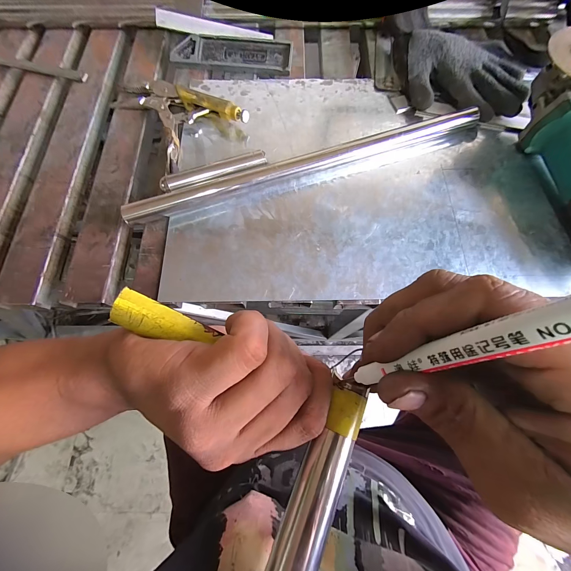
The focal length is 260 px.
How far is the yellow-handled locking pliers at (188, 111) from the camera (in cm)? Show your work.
Edges: (119, 95), (177, 170)
True size across the line of sight: about 13.1 cm
Size in pixels = sqrt((177 - 119)^2 + (170 - 95)^2) = 95 px
Depth = focal length * true size / size in pixels = 260 * 13.1 / 95 = 35.9 cm
